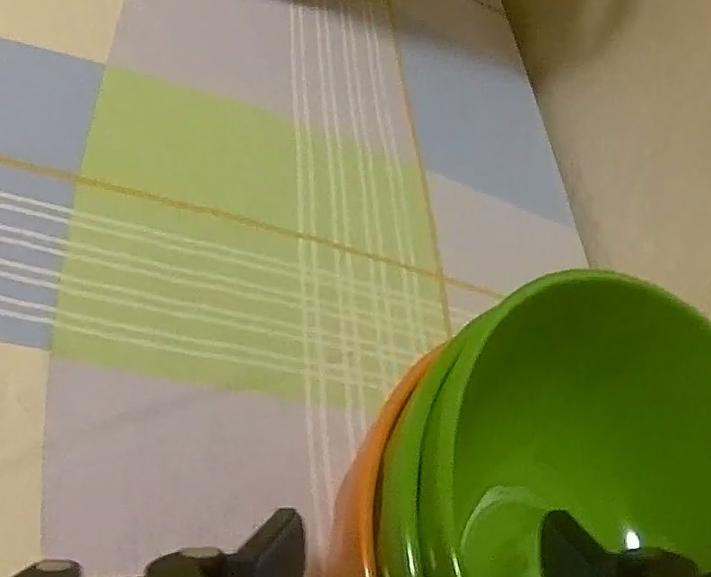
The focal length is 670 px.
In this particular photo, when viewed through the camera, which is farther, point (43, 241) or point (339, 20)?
point (339, 20)

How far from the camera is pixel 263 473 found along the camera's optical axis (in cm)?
23.8

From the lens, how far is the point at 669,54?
390mm

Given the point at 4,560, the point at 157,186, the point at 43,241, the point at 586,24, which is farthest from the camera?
the point at 586,24

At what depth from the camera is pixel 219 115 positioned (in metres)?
0.32

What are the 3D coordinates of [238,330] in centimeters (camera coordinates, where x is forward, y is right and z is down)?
(26.3, -4.7, 1.6)

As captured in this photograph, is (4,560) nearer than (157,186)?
Yes

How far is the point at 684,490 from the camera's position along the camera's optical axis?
0.673ft

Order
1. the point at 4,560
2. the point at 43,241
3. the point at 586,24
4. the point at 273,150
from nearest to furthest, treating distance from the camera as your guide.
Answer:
the point at 4,560
the point at 43,241
the point at 273,150
the point at 586,24

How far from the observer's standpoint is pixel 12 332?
21.6 centimetres

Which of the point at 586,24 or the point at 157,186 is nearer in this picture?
the point at 157,186

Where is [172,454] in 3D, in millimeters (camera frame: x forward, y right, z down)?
(224, -65, 57)

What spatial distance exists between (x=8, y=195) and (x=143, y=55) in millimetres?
110

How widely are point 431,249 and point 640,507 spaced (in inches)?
6.75

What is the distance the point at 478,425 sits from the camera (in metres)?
0.21

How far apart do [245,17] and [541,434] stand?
282mm

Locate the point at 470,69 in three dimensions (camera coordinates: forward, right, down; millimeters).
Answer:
(454, 78, -157)

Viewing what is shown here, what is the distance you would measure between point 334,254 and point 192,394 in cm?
10.0

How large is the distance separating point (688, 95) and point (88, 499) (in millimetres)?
391

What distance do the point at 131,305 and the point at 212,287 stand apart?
0.118ft

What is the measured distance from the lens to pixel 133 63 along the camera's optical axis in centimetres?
30.5

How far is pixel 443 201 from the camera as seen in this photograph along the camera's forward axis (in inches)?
14.39

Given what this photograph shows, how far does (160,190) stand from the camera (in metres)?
0.28
